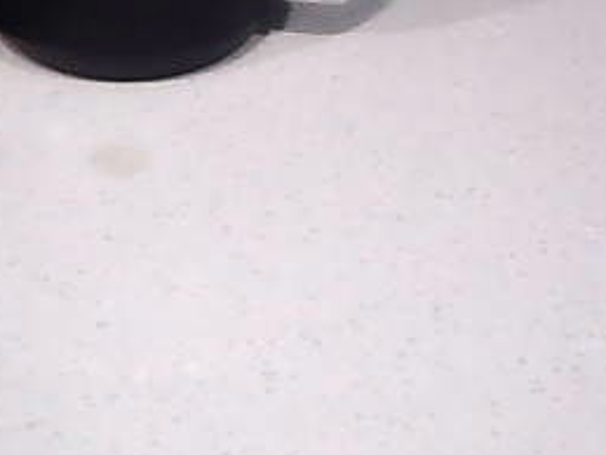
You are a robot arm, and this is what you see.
**Question:** Please tell me the depth of the point at column 125, row 48 as seen from the camera. Tell me briefly.
**Answer:** Estimated at 0.276 meters.

**Question:** What's the camera's distance to the point at column 510, row 125? Tell me briefly.
**Answer:** 0.280 meters or so.

**Question:** For the point at column 73, row 134 and the point at column 78, row 397, how much farther from the camera is the first? Tell me briefly.
**Answer:** It's 0.070 meters deeper.

**Question:** is the point at column 492, row 10 more distant from the lens than the point at column 313, row 202
**Answer:** Yes

**Question:** How far off is the point at column 78, row 397 from the point at column 492, row 10? Tell me briefly.
**Answer:** It's about 0.191 meters.

